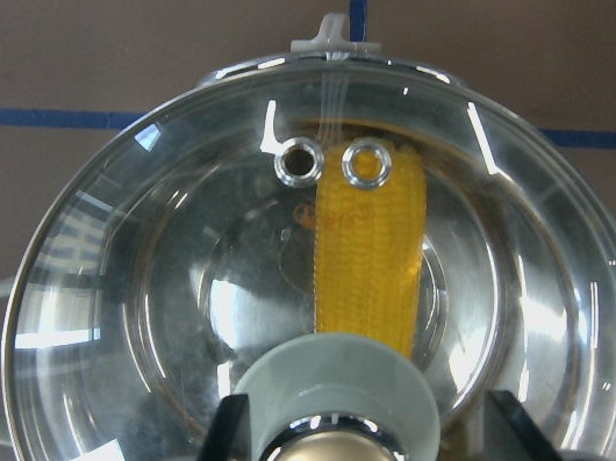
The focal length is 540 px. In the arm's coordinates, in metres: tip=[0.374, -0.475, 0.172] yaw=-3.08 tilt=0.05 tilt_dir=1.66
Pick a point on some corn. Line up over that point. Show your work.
Corn: pixel (370, 233)
Going straight down, the gripper lands at: (365, 415)
Offset right in the image ≈ 0.008 m
Offset up in the image ≈ 0.040 m
Image right, in the arm's axes = (cos(yaw), sin(yaw)) = (cos(-3.08), sin(-3.08)) = (-0.998, -0.062)
Image up, in the arm's axes = (-sin(yaw), cos(yaw)) = (0.062, -0.998)
Move = offset right × image right + offset up × image up = 0.008 × (-0.998, -0.062) + 0.040 × (0.062, -0.998) = (-0.006, -0.040) m
New position = tip + move = (0.374, -0.475) + (-0.006, -0.040) = (0.368, -0.515) m
Distance to move = √((-0.006)² + (-0.040)²) = 0.040 m
Lined up already (within 0.02 m)? 0.040 ≥ 0.02, so no
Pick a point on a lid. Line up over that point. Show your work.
Lid: pixel (176, 263)
Going straight down, the gripper lands at: (365, 415)
Offset right in the image ≈ -0.083 m
Offset up in the image ≈ 0.023 m
Image right, in the arm's axes = (cos(yaw), sin(yaw)) = (cos(-3.08), sin(-3.08)) = (-0.998, -0.062)
Image up, in the arm's axes = (-sin(yaw), cos(yaw)) = (0.062, -0.998)
Move = offset right × image right + offset up × image up = -0.083 × (-0.998, -0.062) + 0.023 × (0.062, -0.998) = (0.084, -0.018) m
New position = tip + move = (0.374, -0.475) + (0.084, -0.018) = (0.458, -0.493) m
Distance to move = √(0.084² + (-0.018)²) = 0.086 m
Lined up already (within 0.02 m)? 0.086 ≥ 0.02, so no
